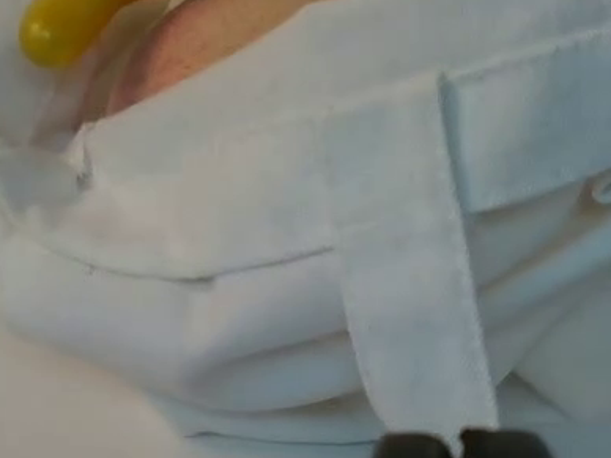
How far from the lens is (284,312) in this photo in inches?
10.59

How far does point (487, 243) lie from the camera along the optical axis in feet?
0.871

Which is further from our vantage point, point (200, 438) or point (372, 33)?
point (200, 438)

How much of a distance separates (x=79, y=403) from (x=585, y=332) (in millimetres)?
118

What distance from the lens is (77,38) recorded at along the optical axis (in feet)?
0.985

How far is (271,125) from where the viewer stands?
0.874 feet

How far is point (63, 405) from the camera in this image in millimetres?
334

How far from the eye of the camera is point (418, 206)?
256 millimetres

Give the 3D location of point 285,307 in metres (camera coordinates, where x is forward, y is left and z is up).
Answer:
(0.269, 0.004, -0.015)

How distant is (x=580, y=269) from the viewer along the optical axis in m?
0.272

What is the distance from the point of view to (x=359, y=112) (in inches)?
10.04

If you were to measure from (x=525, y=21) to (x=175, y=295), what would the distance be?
84 millimetres

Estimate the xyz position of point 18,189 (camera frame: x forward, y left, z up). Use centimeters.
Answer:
(29.5, 5.8, 0.8)

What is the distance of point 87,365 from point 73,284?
0.066 m

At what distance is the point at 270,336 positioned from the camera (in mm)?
273

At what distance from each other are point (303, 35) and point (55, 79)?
0.231 feet

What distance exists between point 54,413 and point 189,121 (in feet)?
0.288

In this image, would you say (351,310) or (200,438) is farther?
(200,438)

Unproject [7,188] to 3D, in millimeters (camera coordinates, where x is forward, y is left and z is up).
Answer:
(295, 61, 8)

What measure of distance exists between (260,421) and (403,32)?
10.4 cm
